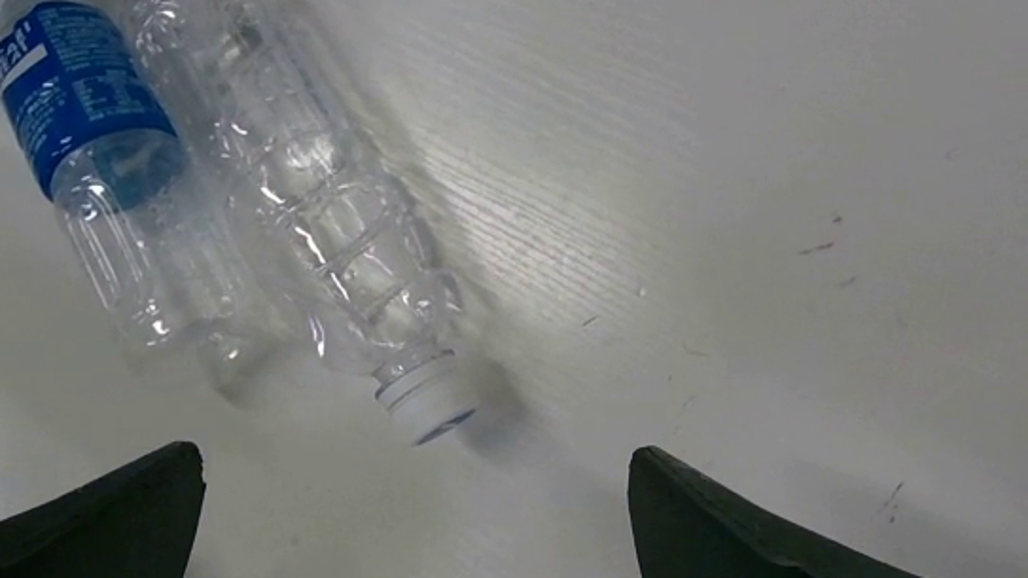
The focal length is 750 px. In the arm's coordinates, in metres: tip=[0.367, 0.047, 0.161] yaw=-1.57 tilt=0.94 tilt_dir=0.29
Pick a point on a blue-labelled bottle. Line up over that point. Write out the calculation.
Blue-labelled bottle: at (93, 144)
Going straight down, the gripper lands at: (566, 422)
Offset right in the image ≈ -0.180 m
Offset up in the image ≈ 0.110 m
Image right, in the arm's axes = (cos(yaw), sin(yaw)) = (cos(-1.57), sin(-1.57)) = (0.001, -1.000)
Image up, in the arm's axes = (-sin(yaw), cos(yaw)) = (1.000, 0.001)
Move = offset right * image right + offset up * image up = -0.180 * (0.001, -1.000) + 0.110 * (1.000, 0.001) = (0.110, 0.180) m
Goal = tip + move = (0.367, 0.047) + (0.110, 0.180) = (0.477, 0.227) m
Length of the move = sqrt(0.110^2 + 0.180^2) = 0.211 m
Lined up to begin with (within 0.02 m)? 0.211 >= 0.02, so no
